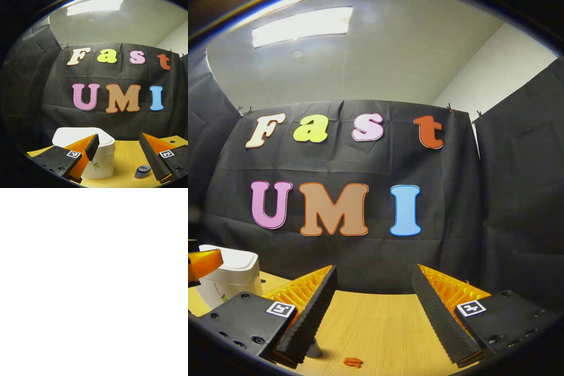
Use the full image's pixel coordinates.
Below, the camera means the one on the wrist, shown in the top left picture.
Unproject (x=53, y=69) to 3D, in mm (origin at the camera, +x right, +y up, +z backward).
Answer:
(-569, 361, -974)

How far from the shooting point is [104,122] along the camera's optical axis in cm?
74.2

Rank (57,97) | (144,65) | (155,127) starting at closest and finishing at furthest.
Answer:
(155,127) < (144,65) < (57,97)

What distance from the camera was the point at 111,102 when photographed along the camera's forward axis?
73.7cm

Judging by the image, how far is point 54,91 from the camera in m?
0.911

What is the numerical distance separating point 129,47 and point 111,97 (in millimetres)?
727

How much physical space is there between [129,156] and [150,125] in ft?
1.360

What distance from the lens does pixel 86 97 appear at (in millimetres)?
812

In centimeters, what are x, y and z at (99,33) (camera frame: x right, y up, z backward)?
(-3.0, 176.0, -161.2)

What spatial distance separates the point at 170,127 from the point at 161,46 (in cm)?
210.9

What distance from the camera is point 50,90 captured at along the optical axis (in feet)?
3.030

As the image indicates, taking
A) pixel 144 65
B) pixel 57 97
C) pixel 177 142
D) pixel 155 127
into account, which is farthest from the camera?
pixel 57 97

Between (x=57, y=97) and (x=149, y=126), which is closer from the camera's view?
(x=149, y=126)

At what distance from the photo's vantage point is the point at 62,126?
2.748 feet

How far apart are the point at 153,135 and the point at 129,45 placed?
3.976 ft

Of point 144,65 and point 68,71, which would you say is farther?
point 68,71

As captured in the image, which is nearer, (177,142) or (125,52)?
(177,142)

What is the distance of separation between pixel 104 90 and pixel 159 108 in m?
0.589

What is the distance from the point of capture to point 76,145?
10.3 cm

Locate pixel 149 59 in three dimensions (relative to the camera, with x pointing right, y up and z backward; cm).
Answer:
(58.2, 44.9, -69.2)

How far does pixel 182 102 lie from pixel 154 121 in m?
0.395

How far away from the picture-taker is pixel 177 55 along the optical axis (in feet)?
1.740

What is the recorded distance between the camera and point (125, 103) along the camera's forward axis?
0.707 meters
